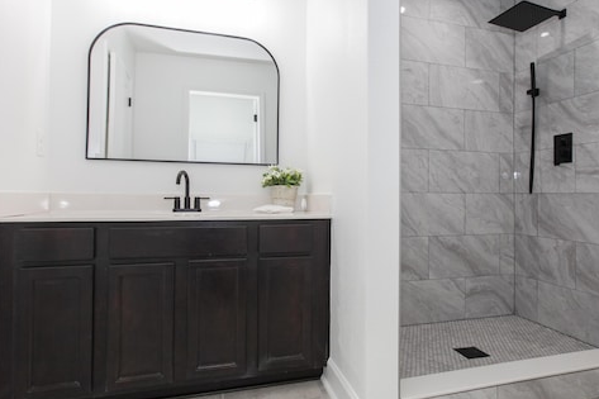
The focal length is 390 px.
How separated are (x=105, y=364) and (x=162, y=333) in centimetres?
26

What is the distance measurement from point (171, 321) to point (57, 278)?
51cm

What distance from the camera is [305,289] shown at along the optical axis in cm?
204

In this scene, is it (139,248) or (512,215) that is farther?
(512,215)

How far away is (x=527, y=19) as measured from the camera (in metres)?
2.73

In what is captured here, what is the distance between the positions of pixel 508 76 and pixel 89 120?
3.06 metres

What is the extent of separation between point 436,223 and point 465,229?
265mm

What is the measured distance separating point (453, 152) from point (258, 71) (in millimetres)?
1579

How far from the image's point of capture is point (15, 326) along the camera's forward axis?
1.77 metres

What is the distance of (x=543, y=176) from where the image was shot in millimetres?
2812

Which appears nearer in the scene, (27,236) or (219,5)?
(27,236)

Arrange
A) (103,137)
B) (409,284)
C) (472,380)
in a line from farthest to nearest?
1. (409,284)
2. (103,137)
3. (472,380)

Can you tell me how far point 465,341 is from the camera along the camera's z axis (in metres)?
2.55

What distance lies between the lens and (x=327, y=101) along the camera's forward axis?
2.16 metres

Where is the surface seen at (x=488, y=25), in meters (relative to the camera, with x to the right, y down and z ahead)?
(1.53, -1.40, 3.01)

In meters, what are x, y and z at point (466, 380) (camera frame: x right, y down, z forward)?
(0.76, 0.82, 1.72)

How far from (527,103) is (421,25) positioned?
106cm

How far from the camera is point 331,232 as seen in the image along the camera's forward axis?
2.07 metres

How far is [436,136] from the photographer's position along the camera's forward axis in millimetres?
2917

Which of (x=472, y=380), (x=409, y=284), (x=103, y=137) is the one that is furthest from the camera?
(x=409, y=284)

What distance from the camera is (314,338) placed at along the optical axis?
2.03 metres

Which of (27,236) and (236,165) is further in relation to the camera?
(236,165)

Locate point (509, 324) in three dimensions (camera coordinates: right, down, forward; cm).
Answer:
(161, 96, 285)
